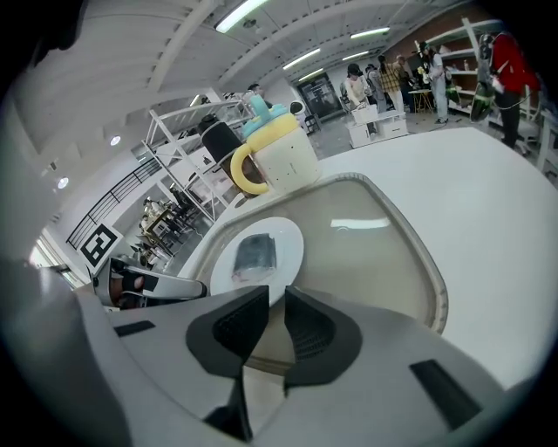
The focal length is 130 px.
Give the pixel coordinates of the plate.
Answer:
[291,240]

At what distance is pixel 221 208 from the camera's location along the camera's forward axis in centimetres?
211.2

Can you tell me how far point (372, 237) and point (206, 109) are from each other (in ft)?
8.672

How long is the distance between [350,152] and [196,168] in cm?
171.3

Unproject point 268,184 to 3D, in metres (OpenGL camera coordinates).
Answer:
(-0.021, 0.081, -0.283)

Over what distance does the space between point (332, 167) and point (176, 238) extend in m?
3.702

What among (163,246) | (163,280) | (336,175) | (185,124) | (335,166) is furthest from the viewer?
(163,246)

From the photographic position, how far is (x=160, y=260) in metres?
2.320

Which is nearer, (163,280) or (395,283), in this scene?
(395,283)

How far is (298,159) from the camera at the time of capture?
22.9 centimetres

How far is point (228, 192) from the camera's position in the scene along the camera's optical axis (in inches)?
72.50

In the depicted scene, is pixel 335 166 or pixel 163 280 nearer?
pixel 163 280

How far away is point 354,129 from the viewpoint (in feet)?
5.337

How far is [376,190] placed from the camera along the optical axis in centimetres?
15.5

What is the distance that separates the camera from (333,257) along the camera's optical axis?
0.422ft

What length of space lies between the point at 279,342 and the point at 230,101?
10.023 feet

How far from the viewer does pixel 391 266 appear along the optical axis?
0.293 feet

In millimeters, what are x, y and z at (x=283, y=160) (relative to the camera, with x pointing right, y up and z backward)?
(10, 112, -228)
